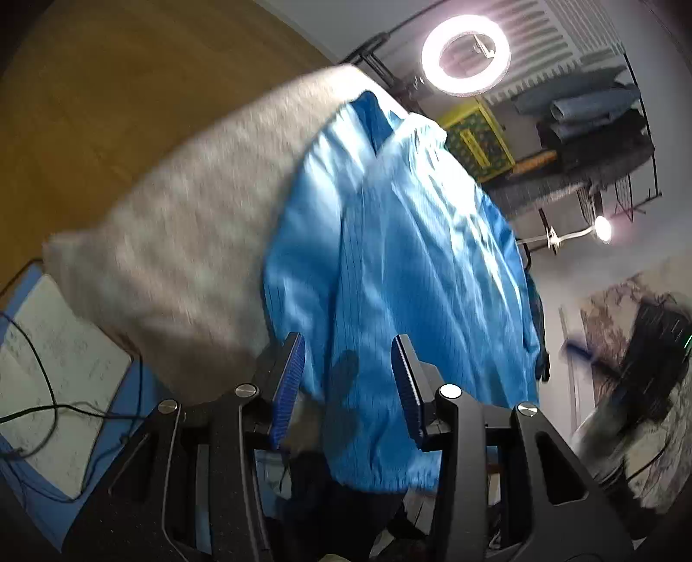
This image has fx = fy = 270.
At which pixel can you see a padded desk, and how far away, in millimetres?
(182,225), 146 mm
